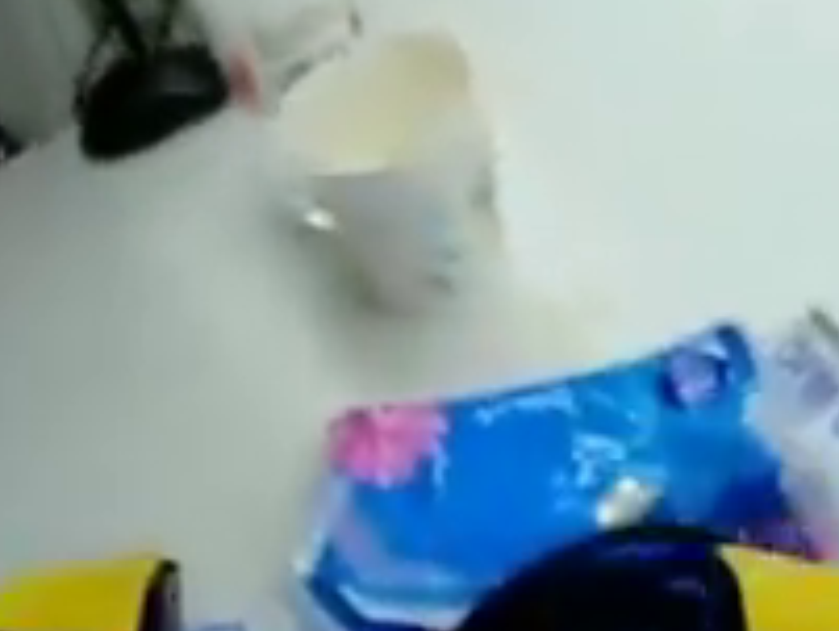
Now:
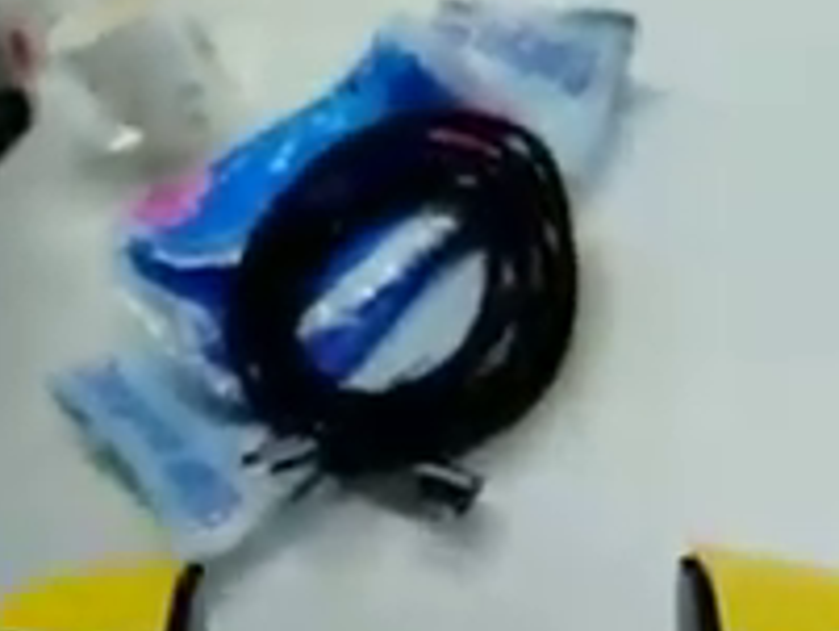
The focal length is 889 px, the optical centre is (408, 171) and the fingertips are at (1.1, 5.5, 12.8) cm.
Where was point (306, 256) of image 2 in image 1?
out of view
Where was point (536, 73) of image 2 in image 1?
out of view
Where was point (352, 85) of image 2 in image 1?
[666, 382]
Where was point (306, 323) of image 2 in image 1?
out of view
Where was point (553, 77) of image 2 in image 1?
out of view
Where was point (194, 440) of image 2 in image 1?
out of view
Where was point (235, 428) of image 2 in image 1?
out of view
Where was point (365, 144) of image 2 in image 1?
[630, 561]
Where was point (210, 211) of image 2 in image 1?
[428, 498]
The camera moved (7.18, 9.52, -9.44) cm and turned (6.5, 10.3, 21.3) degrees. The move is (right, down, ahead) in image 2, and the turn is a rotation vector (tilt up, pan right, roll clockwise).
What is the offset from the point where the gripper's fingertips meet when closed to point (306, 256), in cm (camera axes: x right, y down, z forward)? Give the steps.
Same point in image 1: out of view, so can't triangulate
Depth by eye ~ 27.0 cm
Right of the camera = (x - centre x) * depth / focal length = (306 - 408) * 27.0 / 889 = -3.1 cm
Down from the camera = (y - centre y) * depth / focal length = (256 - 171) * 27.0 / 889 = 2.6 cm
Offset = (right, down, depth) - fingertips = (-3.1, 2.6, 27.0) - (1.1, 5.5, 12.8) = (-4.2, -2.9, 14.2) cm
If I closed now, would that point be between the fingertips? no
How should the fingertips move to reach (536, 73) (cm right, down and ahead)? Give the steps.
Same point in image 1: out of view, so can't triangulate
Depth by eye ~ 28.4 cm
Right of the camera = (x - centre x) * depth / focal length = (536 - 408) * 28.4 / 889 = 4.1 cm
Down from the camera = (y - centre y) * depth / focal length = (73 - 171) * 28.4 / 889 = -3.1 cm
Offset = (right, down, depth) - fingertips = (4.1, -3.1, 28.4) - (1.1, 5.5, 12.8) = (3.0, -8.6, 15.6) cm
If I closed now, would that point be between the fingertips? no
